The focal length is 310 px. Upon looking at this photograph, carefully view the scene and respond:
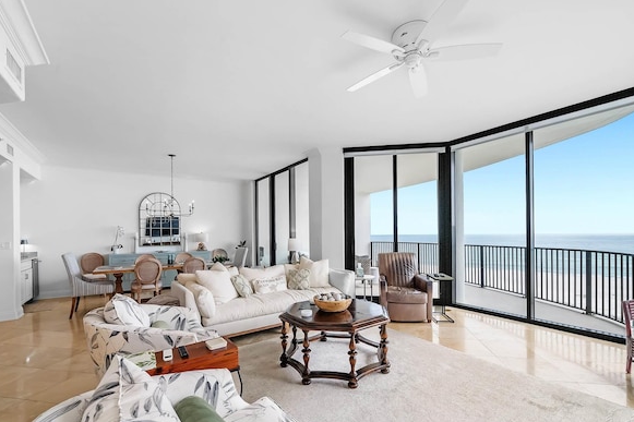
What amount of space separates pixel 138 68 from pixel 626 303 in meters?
4.68

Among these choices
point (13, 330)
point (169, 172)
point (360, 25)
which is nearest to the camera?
point (360, 25)

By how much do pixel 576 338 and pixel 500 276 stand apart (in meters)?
2.44

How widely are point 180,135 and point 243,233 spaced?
4512 mm

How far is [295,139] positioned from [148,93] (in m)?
2.15

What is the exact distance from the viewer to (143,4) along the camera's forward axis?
1.84m

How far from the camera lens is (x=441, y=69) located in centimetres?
266

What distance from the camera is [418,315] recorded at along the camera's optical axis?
420 centimetres

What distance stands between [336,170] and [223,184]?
4.26 metres

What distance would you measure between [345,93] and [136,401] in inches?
116

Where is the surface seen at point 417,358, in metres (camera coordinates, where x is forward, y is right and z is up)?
(3.05, 1.01, -1.47)

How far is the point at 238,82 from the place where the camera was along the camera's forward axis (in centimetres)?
286

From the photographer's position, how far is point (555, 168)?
14.2 ft

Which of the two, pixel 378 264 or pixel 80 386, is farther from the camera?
pixel 378 264

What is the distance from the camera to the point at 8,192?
4.58m

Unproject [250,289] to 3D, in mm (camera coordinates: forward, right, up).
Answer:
(4008, -870, -1032)

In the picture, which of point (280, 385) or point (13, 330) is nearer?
point (280, 385)

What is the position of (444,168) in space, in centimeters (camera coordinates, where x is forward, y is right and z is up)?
(518, 217, 72)

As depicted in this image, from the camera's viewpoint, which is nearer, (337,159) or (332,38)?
(332,38)

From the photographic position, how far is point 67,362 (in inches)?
121

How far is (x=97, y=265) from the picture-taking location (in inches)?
256

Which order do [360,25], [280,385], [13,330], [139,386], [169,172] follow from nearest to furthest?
[139,386]
[360,25]
[280,385]
[13,330]
[169,172]

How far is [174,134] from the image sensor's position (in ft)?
14.5
